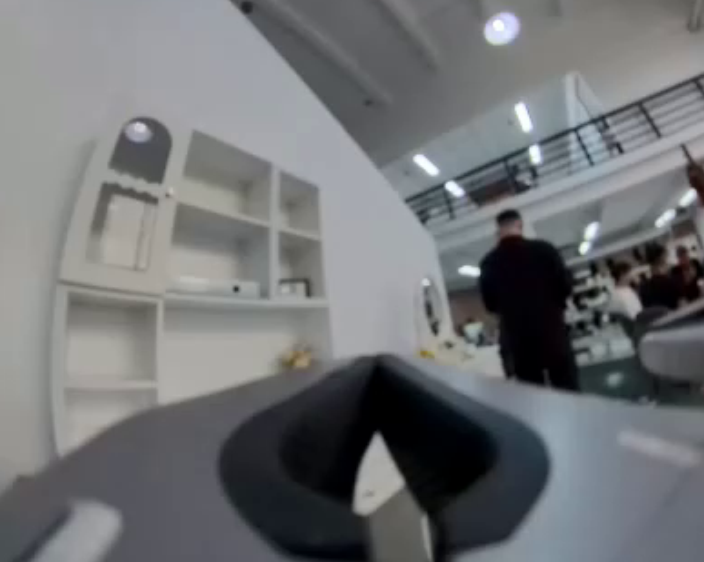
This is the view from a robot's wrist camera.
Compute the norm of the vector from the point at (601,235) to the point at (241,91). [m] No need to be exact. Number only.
8.2
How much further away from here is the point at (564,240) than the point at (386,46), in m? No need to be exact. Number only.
1.9
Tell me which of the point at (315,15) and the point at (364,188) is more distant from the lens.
point at (315,15)
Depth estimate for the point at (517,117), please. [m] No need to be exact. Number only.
4.6
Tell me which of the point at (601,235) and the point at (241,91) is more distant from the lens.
point at (601,235)
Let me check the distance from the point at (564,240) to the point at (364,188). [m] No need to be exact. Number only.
7.0
